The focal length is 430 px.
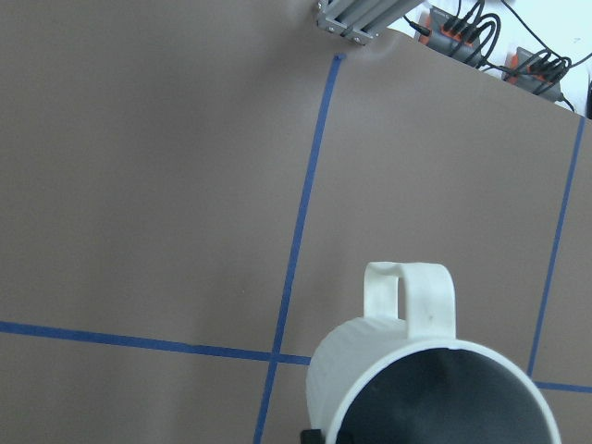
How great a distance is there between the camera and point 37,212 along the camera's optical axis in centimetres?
40.1

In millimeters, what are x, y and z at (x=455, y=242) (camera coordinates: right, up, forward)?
(207, -24, 561)

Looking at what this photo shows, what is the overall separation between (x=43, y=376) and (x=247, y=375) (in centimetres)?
20.0

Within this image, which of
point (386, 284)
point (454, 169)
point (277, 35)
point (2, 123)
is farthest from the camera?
point (454, 169)

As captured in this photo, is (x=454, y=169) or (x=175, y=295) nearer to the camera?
(x=175, y=295)

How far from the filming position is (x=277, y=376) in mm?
487

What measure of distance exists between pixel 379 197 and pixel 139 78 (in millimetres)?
296

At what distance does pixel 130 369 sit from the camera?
0.434m

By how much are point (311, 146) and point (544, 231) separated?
1.219 feet

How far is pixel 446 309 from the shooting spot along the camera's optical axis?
0.185 m

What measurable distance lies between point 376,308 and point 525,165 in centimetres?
47.3

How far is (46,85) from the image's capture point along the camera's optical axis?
0.399m

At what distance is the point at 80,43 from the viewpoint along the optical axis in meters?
0.407

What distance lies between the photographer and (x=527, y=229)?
60.2cm

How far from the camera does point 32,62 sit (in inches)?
15.53

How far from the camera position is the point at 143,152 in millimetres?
430

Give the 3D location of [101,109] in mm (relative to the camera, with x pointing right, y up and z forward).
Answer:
(-189, 111, 415)

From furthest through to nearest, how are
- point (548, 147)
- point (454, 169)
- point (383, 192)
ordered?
point (548, 147)
point (454, 169)
point (383, 192)

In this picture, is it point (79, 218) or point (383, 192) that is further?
point (383, 192)

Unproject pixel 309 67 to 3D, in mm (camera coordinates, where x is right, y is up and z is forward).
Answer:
(15, 176, 483)

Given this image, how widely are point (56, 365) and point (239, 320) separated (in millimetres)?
180

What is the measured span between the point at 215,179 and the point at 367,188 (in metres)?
0.181
